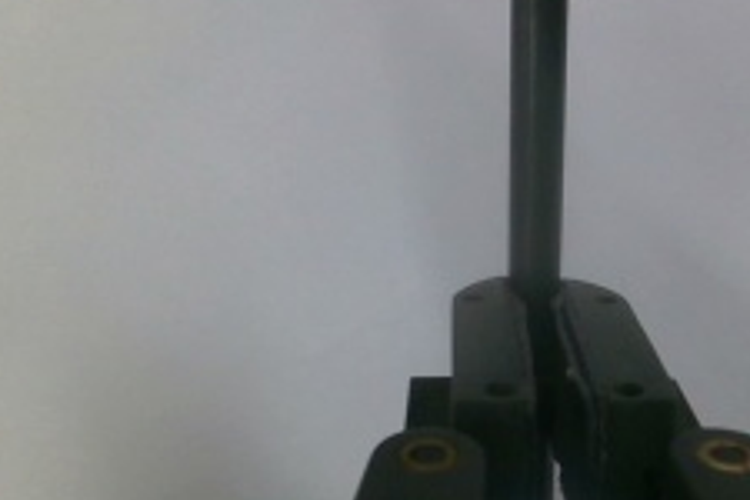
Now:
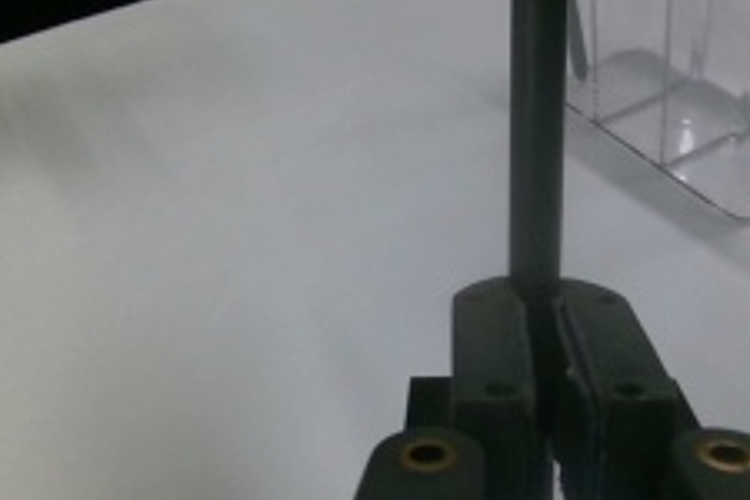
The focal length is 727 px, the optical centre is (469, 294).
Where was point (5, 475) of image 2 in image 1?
out of view
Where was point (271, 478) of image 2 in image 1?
[117, 189]
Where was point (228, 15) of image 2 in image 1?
out of view
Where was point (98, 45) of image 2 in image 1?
out of view
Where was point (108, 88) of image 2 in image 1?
out of view
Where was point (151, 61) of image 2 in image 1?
out of view
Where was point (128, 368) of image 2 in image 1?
out of view
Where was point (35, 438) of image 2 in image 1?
out of view
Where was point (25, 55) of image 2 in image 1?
out of view
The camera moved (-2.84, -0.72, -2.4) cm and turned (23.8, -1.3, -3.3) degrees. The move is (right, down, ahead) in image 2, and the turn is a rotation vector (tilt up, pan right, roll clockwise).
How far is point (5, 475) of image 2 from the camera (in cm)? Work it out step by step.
Match in image 1: out of view, so can't triangulate
Estimated depth ~ 21.5 cm
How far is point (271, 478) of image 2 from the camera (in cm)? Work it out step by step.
Match in image 1: (117, 189)
Lens distortion: small
Corrected for the turn = (117, 189) rotated by (-23.8, 1.3, 3.3) degrees = (128, 476)
Shift in x = 128 - 271 = -143 px
Pixels from centre = 128 - 469 = -341 px
Depth = (focal length * move right - pixels from centre * move ahead) / shift = (727 * (-2.84) - (-341) * (-2.4)) / (-143) = (-2064.68 - 818.4) / (-143) = -2883.08 / (-143) = 20.2 cm
